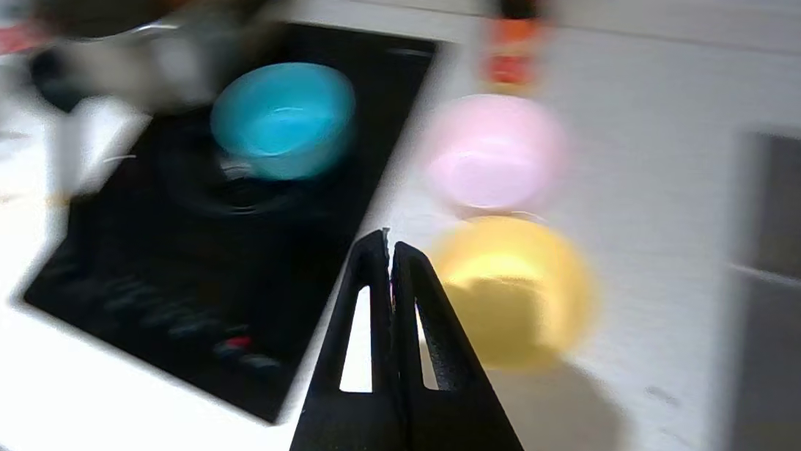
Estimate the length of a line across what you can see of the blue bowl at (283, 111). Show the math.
Real size ~ 11.6 cm
Edge pixels: (283, 63), (283, 180)
Apparent size = 180 - 63 = 117 px
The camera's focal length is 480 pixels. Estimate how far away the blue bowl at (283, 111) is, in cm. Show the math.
Depth = focal length * real size / apparent size = 480 * 11.6 / 117 = 47.6 cm
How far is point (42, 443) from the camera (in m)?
0.40
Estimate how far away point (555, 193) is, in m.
0.41
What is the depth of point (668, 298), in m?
0.35
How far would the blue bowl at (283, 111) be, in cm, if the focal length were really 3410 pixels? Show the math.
Depth = focal length * real size / apparent size = 3410 * 11.6 / 117 = 338.1 cm
